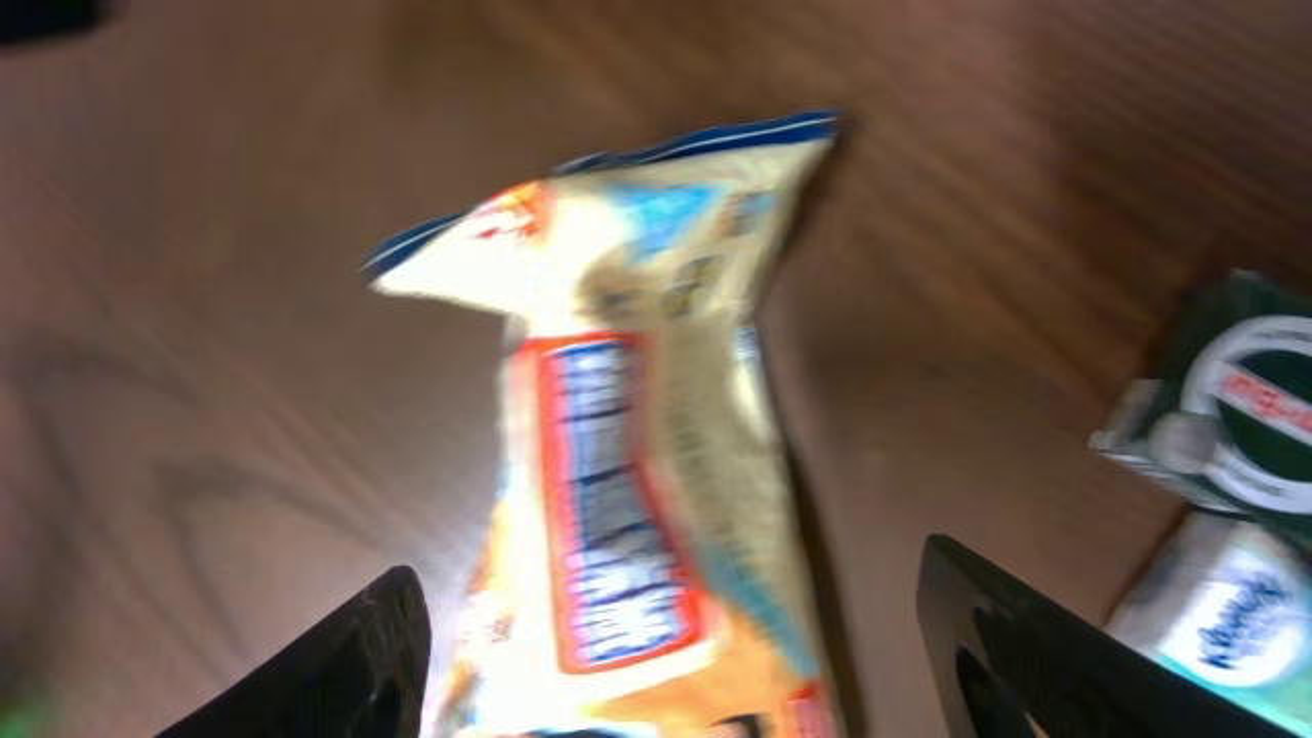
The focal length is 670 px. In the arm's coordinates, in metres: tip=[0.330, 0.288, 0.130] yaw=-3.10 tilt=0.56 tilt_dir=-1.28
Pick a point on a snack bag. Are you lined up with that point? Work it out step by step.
Snack bag: at (607, 605)
Where the gripper would land: (711, 512)
Gap right in the image ≈ -0.020 m
Gap up in the image ≈ -0.015 m
Image right, in the arm's axes = (cos(yaw), sin(yaw)) = (cos(-3.10), sin(-3.10)) = (-0.999, -0.042)
Image up, in the arm's axes = (-sin(yaw), cos(yaw)) = (0.042, -0.999)
Move = gap right × image right + gap up × image up = -0.020 × (-0.999, -0.042) + (-0.015) × (0.042, -0.999) = (0.019, 0.016) m
New position = tip + move = (0.330, 0.288) + (0.019, 0.016) = (0.349, 0.304) m
Distance to move = √(0.019² + 0.016²) = 0.025 m
Lined up (within 0.02 m)? 0.025 ≥ 0.02, so no
